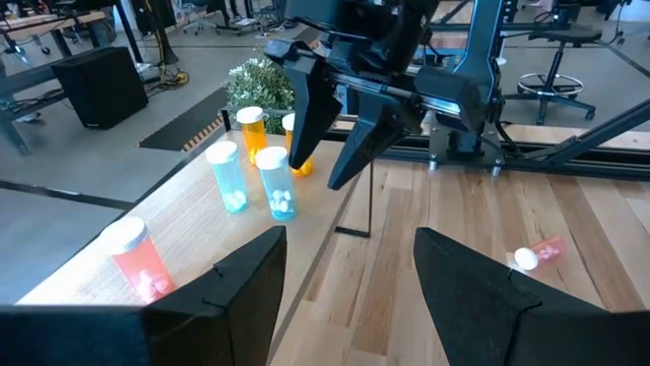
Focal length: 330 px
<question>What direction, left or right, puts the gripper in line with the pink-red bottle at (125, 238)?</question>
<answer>left</answer>
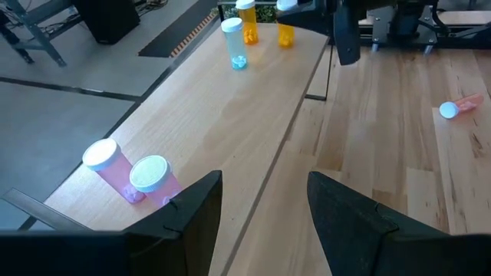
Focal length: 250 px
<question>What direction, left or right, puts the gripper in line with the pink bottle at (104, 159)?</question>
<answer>left</answer>
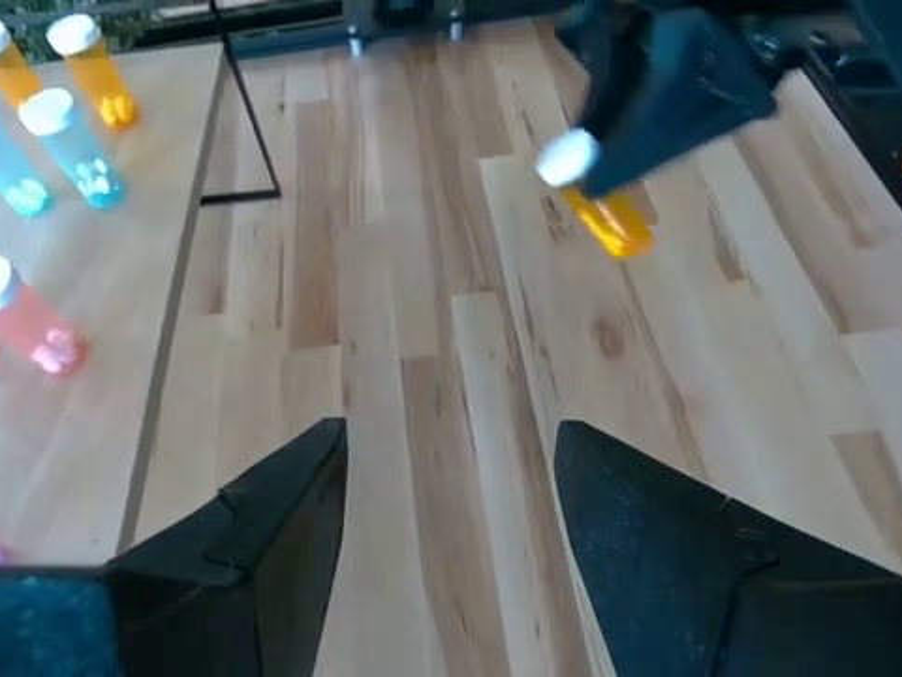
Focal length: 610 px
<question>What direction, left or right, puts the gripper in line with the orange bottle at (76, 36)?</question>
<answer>left</answer>
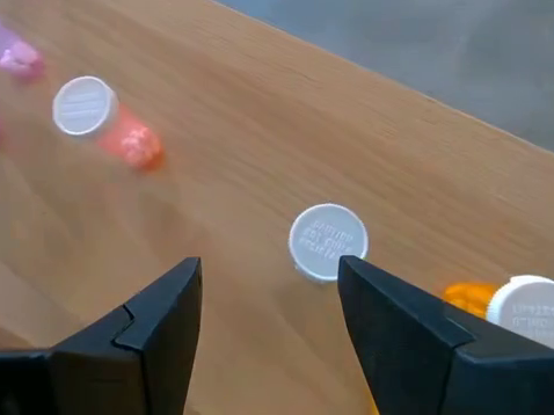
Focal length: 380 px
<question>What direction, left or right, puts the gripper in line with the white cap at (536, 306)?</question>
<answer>right</answer>
